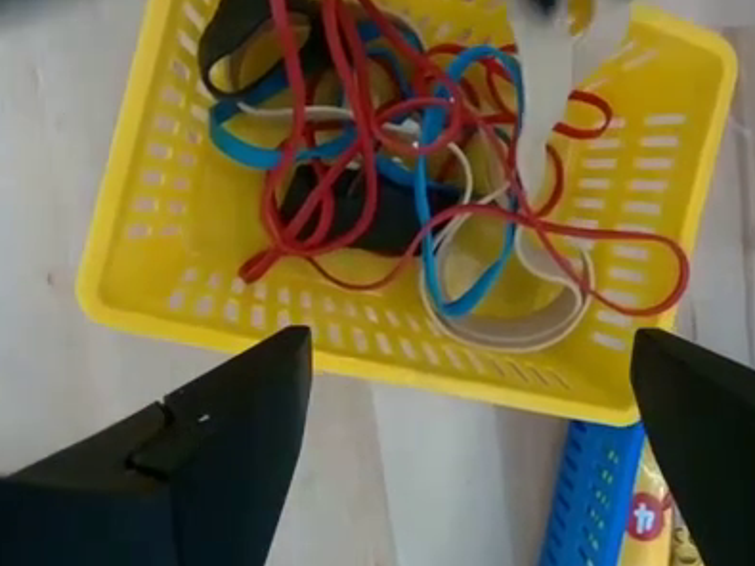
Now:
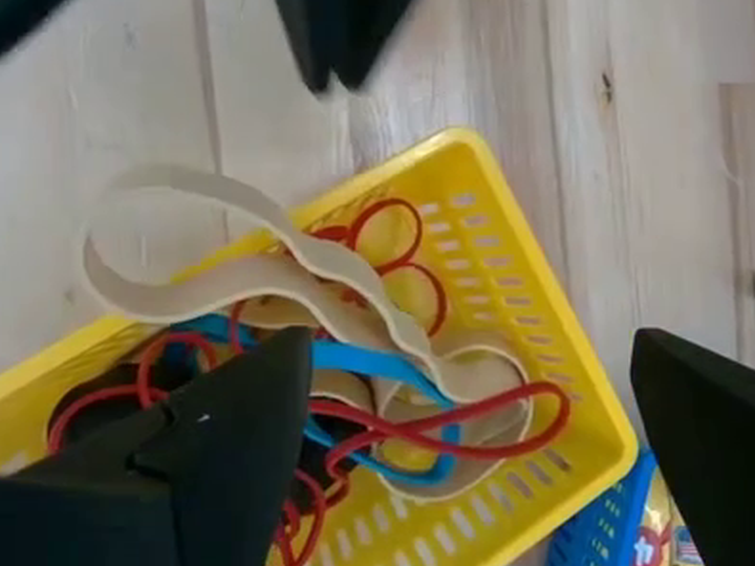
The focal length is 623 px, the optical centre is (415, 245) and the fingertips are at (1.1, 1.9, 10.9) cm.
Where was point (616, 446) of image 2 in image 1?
[620, 395]
